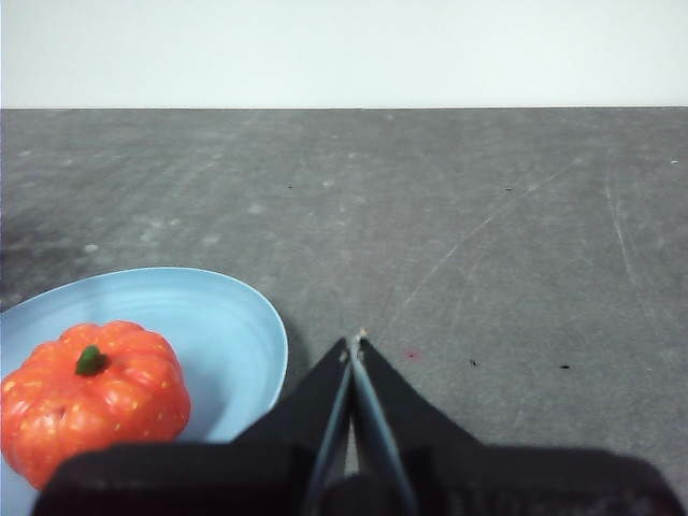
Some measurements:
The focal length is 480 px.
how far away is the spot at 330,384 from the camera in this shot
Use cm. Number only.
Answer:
9.9
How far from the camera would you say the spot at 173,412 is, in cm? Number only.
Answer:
22.4
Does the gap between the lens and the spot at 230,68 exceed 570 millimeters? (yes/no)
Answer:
Yes
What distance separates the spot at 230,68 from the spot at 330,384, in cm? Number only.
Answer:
73.1
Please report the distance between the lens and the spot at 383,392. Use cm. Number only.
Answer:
9.6
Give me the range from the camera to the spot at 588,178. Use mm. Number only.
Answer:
499
